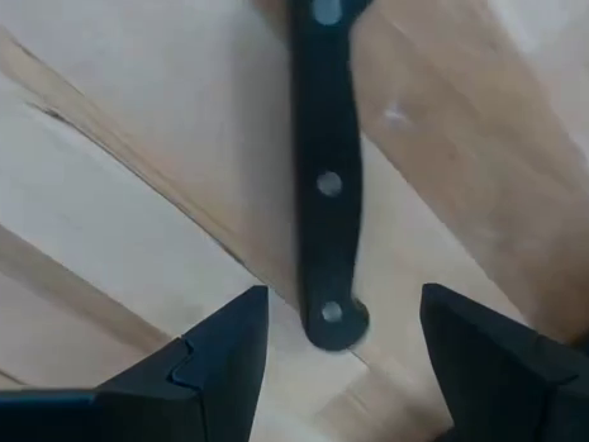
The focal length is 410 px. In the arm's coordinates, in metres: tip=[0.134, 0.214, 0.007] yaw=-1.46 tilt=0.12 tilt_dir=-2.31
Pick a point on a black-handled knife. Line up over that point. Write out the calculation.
Black-handled knife: at (327, 190)
Going straight down, the gripper lands at: (344, 265)
Error right in the image ≈ -0.006 m
Error up in the image ≈ 0.025 m
Image right, in the arm's axes = (cos(yaw), sin(yaw)) = (cos(-1.46), sin(-1.46)) = (0.111, -0.994)
Image up, in the arm's axes = (-sin(yaw), cos(yaw)) = (0.994, 0.111)
Move = error right × image right + error up × image up = -0.006 × (0.111, -0.994) + 0.025 × (0.994, 0.111) = (0.024, 0.009) m
Goal = tip + move = (0.134, 0.214) + (0.024, 0.009) = (0.158, 0.223) m
Distance to move = √(0.024² + 0.009²) = 0.026 m
Already lined up (within 0.02 m)? 0.026 ≥ 0.02, so no
